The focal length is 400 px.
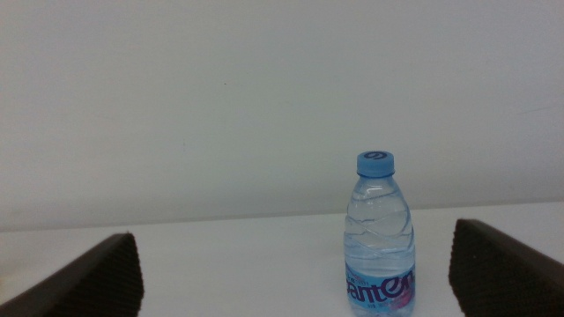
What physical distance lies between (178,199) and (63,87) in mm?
246

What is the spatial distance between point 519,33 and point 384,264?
416 mm

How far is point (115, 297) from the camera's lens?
10.7cm

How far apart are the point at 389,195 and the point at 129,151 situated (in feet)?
1.483

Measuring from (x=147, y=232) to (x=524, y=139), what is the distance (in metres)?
0.586

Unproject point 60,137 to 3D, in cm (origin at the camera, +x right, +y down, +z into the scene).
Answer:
(-34.5, -3.6, 63.9)

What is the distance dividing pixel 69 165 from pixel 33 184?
0.077 m

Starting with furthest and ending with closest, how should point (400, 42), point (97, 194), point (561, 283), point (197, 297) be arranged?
point (97, 194)
point (400, 42)
point (197, 297)
point (561, 283)

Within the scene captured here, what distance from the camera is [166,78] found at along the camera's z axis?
60.0cm

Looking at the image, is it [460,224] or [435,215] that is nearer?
[460,224]

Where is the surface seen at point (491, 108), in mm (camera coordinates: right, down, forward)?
(317, -76, 590)

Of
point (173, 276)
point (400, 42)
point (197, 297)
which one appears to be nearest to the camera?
point (197, 297)

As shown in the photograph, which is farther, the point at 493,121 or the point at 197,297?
the point at 493,121

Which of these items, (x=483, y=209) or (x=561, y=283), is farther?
(x=483, y=209)

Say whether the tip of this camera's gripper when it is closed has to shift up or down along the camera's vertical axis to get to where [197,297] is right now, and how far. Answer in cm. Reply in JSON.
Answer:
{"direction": "down", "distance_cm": 12.1}

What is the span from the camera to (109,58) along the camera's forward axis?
594 millimetres

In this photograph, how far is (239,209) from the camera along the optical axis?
0.667 m

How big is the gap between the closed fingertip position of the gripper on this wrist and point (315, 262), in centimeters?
38.3

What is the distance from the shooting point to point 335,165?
2.081 ft

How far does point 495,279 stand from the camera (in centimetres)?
9.5

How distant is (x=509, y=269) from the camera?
0.304 ft

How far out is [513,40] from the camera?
55.6 cm

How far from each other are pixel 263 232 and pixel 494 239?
477 mm

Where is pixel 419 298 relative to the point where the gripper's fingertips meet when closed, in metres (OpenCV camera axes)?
(0.142, 0.112, 0.296)

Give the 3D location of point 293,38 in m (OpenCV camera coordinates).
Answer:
(0.024, -0.175, 0.571)

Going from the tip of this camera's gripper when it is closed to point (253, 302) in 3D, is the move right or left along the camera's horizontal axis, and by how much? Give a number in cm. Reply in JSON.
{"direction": "left", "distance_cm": 3.2}

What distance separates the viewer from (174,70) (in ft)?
1.952
